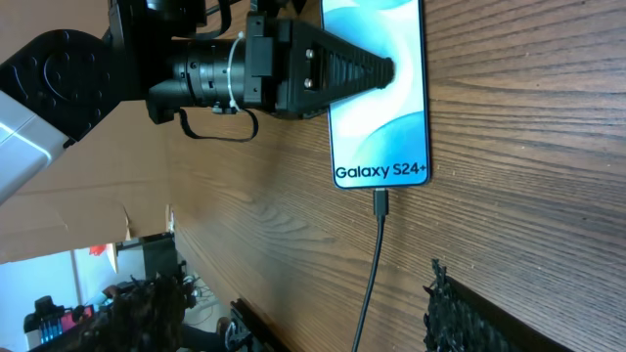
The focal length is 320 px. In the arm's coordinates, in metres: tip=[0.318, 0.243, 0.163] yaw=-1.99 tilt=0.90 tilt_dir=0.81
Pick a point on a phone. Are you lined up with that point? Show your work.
Phone: at (379, 118)
Going straight down, the gripper lands at: (515, 201)
Error right in the picture ≈ -0.098 m
Error up in the picture ≈ 0.052 m
Picture right, in the arm's axes = (cos(yaw), sin(yaw)) = (cos(-1.99), sin(-1.99)) = (-0.407, -0.913)
Picture up, in the arm's axes = (-sin(yaw), cos(yaw)) = (0.913, -0.407)
Move = error right · picture right + error up · picture up = -0.098 · (-0.407, -0.913) + 0.052 · (0.913, -0.407) = (0.087, 0.068) m
Goal = tip + move = (0.318, 0.243) + (0.087, 0.068) = (0.405, 0.311) m
Length of the move = √(0.087² + 0.068²) = 0.110 m
Lined up (within 0.02 m)? 0.110 ≥ 0.02, so no
